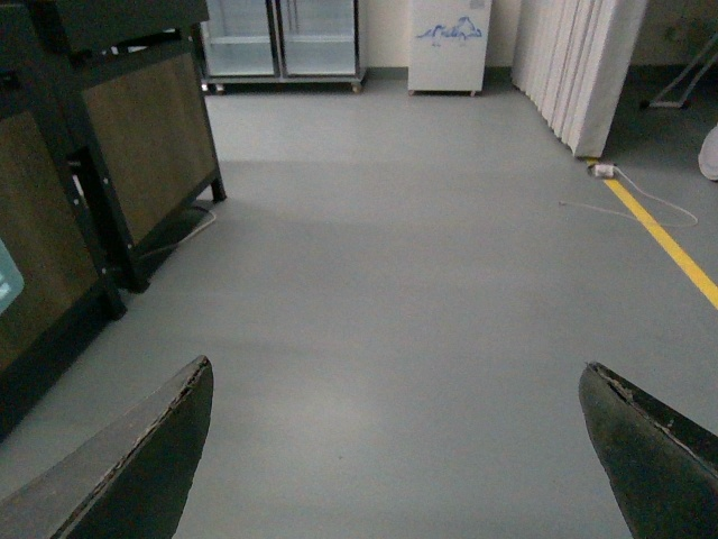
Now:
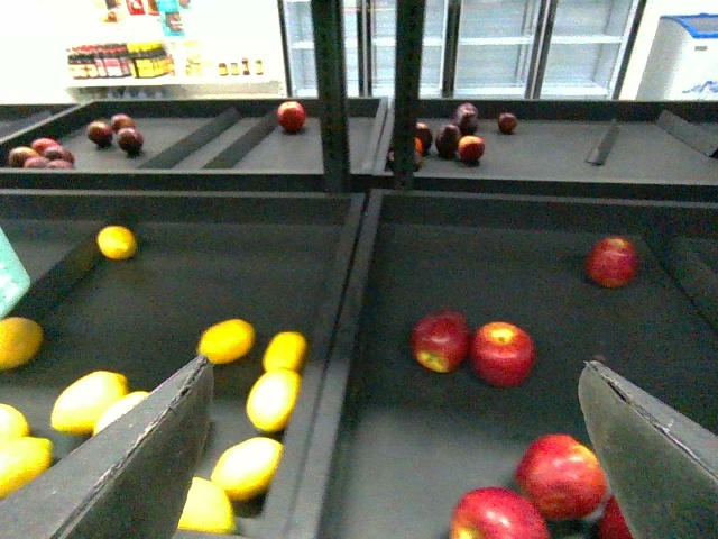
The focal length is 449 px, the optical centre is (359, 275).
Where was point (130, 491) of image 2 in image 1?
on the gripper
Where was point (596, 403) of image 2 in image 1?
on the gripper
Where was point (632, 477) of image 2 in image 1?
on the gripper
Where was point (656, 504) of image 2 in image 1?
on the gripper
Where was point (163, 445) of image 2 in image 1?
on the gripper
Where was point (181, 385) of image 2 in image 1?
on the gripper
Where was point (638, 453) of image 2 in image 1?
on the gripper
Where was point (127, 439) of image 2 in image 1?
on the gripper
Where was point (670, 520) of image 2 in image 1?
on the gripper
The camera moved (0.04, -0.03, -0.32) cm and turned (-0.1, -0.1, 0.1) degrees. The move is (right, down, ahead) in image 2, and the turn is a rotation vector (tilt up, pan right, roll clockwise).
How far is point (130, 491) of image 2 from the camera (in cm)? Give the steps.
Same point in image 1: it moves with the camera, so can't triangulate
Estimated depth ≈ 7.0 cm
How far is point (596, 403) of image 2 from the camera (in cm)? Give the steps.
Same point in image 1: it moves with the camera, so can't triangulate
Estimated depth ≈ 9.5 cm
